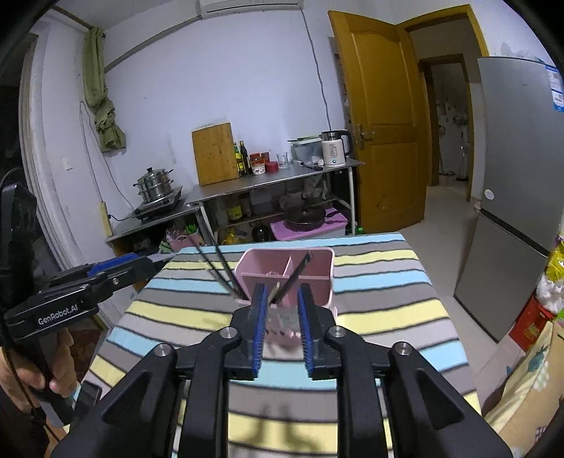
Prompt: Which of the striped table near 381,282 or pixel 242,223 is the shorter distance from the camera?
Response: Pretty sure it's the striped table near 381,282.

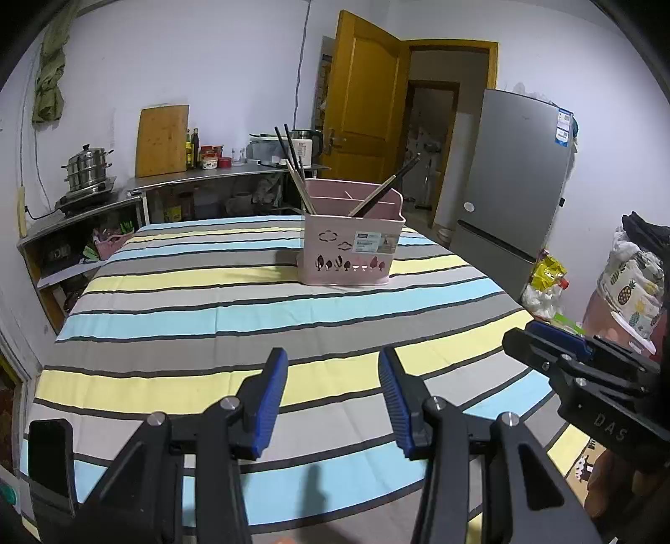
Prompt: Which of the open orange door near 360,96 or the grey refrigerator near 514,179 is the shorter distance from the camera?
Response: Pretty sure it's the grey refrigerator.

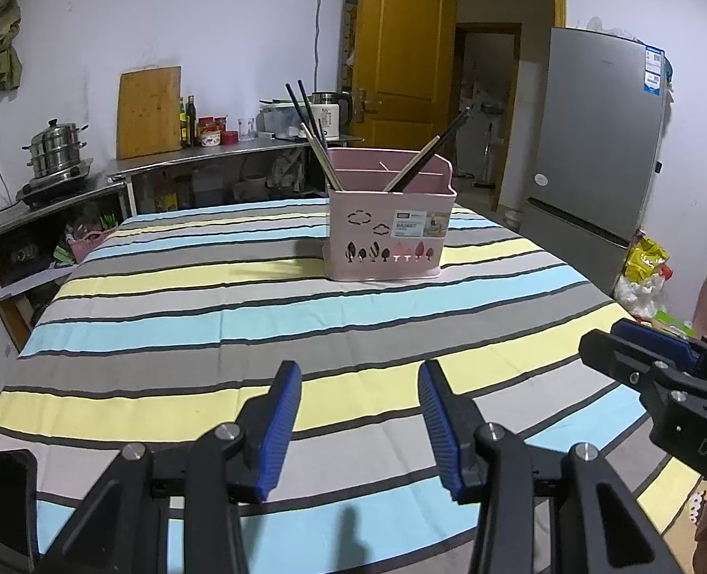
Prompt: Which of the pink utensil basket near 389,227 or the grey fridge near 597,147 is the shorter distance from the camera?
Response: Pretty sure it's the pink utensil basket.

